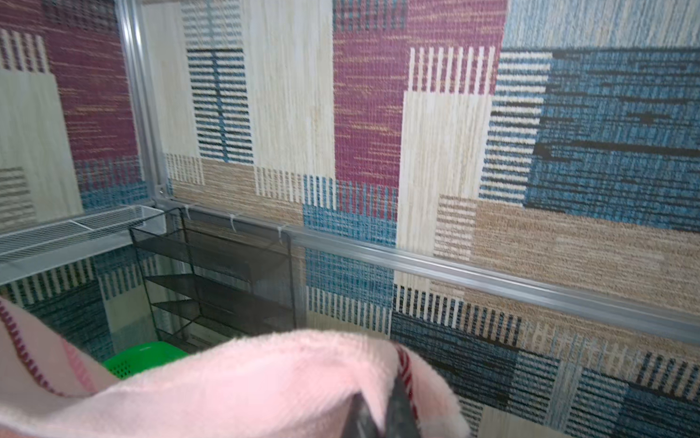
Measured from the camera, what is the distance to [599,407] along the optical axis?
522 mm

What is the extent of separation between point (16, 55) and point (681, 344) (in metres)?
1.190

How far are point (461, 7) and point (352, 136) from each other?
25.4 cm

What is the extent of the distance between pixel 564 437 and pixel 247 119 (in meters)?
0.852

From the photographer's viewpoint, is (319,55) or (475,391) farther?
(475,391)

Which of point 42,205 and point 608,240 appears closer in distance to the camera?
point 608,240

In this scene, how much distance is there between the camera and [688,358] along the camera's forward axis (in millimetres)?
440

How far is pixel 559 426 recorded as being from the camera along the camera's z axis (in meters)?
0.562

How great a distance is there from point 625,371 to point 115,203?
108.3cm

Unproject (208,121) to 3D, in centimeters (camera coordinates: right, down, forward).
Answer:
(-31.0, -20.2, 73.6)

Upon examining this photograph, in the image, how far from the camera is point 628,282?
448mm

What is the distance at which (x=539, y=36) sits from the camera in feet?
1.349

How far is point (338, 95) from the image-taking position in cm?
57.2

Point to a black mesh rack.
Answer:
(216, 277)

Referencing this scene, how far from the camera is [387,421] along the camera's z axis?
75 mm

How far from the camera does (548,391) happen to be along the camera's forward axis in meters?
0.556

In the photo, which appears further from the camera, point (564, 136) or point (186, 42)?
point (186, 42)

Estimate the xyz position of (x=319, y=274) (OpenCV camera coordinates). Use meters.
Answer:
(-0.066, 0.117, 0.731)
